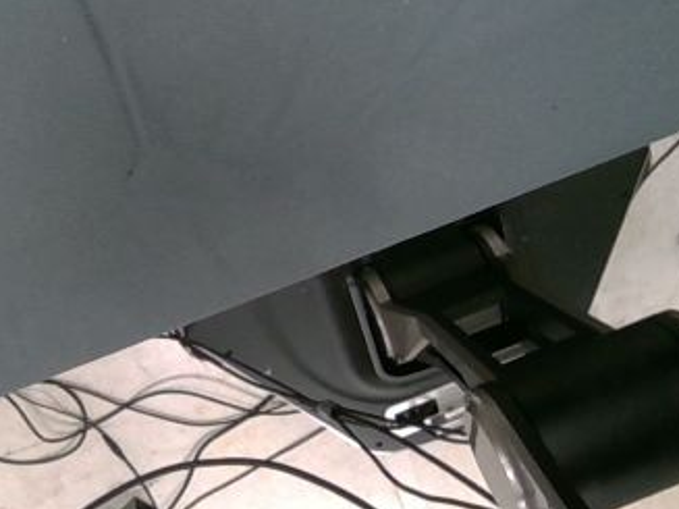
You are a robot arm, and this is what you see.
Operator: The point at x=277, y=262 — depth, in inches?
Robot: 12.1in
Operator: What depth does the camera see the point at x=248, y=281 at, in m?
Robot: 0.307m
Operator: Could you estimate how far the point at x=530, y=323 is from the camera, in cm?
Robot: 84.9cm
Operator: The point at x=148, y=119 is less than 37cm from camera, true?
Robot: Yes
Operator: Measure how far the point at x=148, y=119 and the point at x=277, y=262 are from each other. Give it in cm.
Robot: 7.3cm
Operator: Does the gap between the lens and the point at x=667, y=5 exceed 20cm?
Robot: Yes
